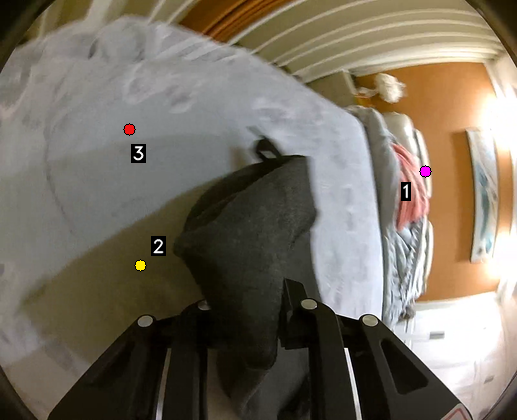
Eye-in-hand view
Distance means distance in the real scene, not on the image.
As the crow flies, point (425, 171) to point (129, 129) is 192.4 cm.
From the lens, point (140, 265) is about 10.1 cm away.
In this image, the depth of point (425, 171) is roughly 124.3 cm.
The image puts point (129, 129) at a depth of 9.9 cm.
